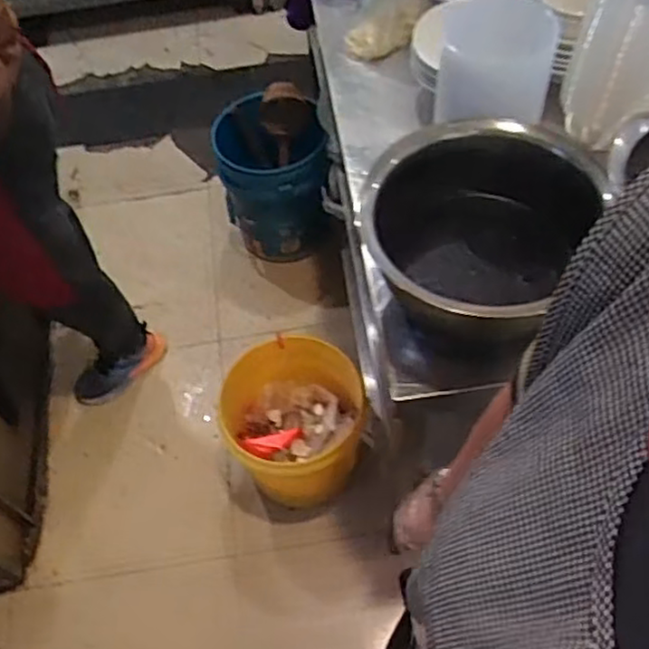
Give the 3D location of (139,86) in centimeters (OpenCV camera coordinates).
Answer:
(-59.2, -76.2, 223.7)

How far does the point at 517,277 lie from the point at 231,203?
106.8cm

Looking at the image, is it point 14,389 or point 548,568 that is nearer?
point 548,568

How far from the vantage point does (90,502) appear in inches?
62.21

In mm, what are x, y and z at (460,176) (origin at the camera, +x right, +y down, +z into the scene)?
(173, -189, 892)

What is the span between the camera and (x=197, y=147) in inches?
81.40

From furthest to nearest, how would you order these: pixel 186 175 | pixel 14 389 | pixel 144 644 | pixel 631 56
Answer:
pixel 186 175
pixel 14 389
pixel 144 644
pixel 631 56

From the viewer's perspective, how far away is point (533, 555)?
11.92 inches

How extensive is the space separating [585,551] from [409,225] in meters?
0.663

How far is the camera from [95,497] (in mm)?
1584

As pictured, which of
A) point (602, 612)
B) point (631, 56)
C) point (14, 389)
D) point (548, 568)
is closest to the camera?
point (602, 612)

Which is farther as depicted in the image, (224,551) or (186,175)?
(186,175)

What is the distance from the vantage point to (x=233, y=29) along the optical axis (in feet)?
7.413

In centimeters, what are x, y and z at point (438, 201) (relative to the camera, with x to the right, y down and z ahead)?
(14.7, -15.9, 90.3)

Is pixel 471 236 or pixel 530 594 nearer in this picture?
pixel 530 594

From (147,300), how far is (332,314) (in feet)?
1.712

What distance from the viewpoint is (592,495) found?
0.932 ft

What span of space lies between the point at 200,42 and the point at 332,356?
1.375 m

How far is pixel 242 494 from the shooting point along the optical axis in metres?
1.536

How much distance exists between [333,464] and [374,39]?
73.8cm

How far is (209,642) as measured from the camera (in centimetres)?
135.8

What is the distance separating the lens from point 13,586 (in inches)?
57.79

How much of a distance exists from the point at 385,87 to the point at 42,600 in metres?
1.238
